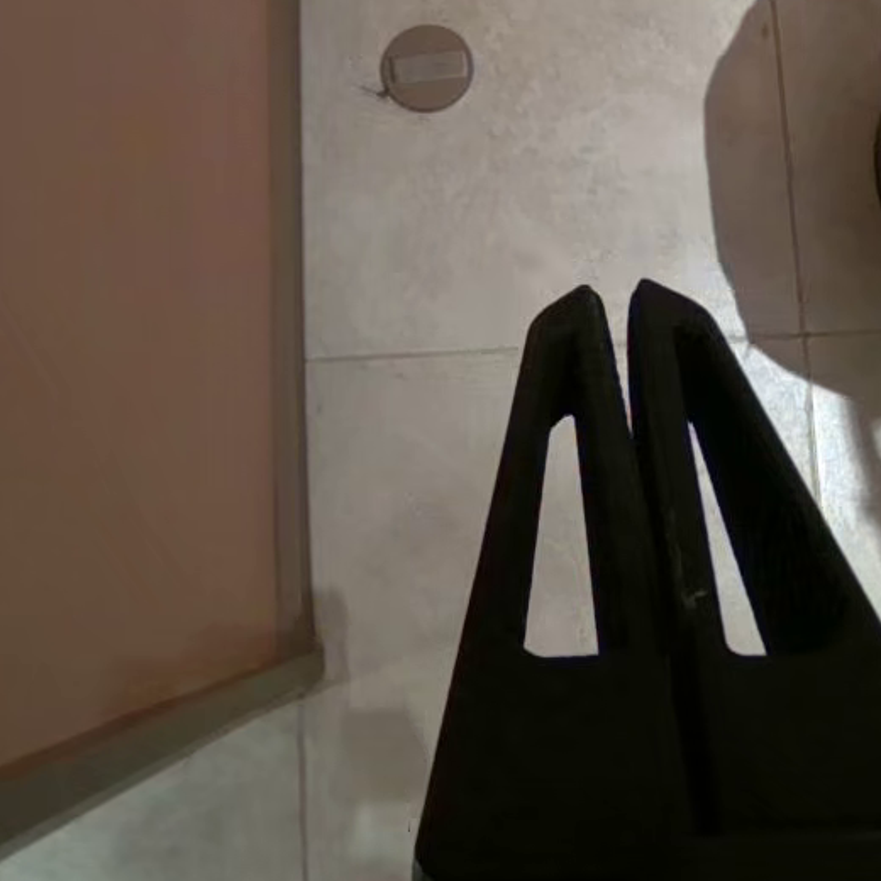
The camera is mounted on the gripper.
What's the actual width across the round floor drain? About 5.7 centimeters
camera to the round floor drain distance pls About 69.6 centimeters
